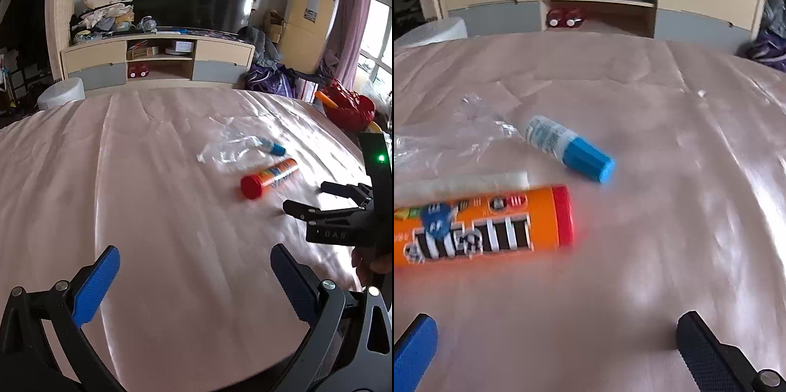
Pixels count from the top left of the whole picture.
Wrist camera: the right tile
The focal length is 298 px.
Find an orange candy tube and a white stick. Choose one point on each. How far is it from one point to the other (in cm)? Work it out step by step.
Orange candy tube: at (468, 229), depth ≈ 11.7 cm
White stick: at (459, 185), depth ≈ 16.1 cm
Gap in the image plane ≈ 3.2 cm
Depth gap = 16.1 - 11.7 = 4.4 cm
Straight-line distance = √(gap in the image plane² + depth gap²) = √(3.2² + 4.4²) = 5.4 cm
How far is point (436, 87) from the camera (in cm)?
24.2
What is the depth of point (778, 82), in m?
0.249
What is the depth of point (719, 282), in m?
0.121
